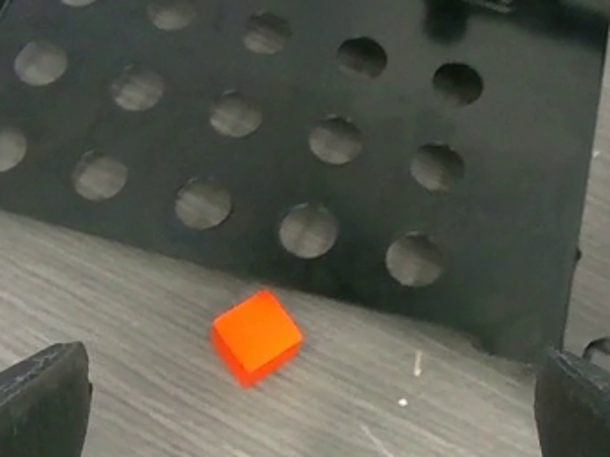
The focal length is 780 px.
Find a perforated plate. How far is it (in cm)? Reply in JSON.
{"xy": [304, 125], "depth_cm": 32.4}
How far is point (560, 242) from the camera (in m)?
0.307
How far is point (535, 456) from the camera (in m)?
0.309
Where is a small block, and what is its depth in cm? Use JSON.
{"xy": [257, 336], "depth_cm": 28.9}
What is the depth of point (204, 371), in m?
0.304
